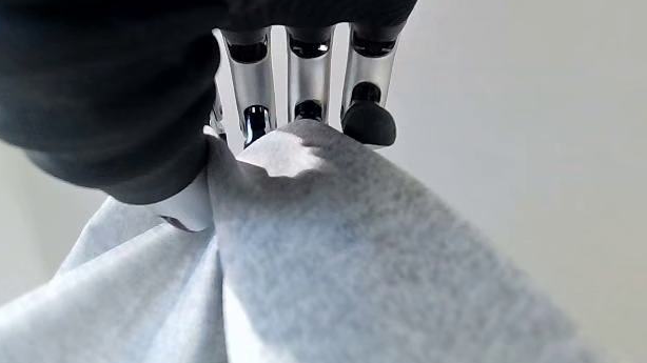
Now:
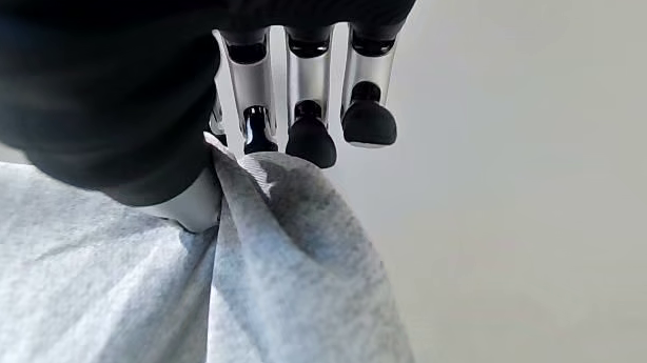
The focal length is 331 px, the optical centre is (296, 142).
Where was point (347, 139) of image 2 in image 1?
moved
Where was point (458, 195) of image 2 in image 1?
[536, 230]
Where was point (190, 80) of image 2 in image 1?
on the gripper
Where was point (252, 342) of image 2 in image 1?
out of view
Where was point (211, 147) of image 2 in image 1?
on the gripper
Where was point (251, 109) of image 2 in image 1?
on the gripper
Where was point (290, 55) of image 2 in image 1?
on the gripper
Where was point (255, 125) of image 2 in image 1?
on the gripper
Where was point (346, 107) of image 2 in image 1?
on the gripper
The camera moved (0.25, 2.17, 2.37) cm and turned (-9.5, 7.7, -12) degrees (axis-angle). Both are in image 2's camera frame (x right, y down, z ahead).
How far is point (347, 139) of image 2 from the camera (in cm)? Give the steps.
Same point in image 1: it moved, so can't triangulate
Depth by eye ~ 13.6 cm
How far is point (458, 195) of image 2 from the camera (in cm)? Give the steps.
Same point in image 1: (536, 230)
Lens distortion: small
Without the rotation = (536, 230) rotated by (9.5, -7.7, 12) degrees = (452, 207)
Disparity in y = 207 - 195 = 12 px
Pixels from centre = 207 - 142 = 65 px
Depth = (focal length * move down - pixels from centre * move ahead) / disparity = (331 * 2.17 - 65 * 2.37) / 12 = (718.27 - 154.05) / 12 = 564.22 / 12 = 47.0 cm
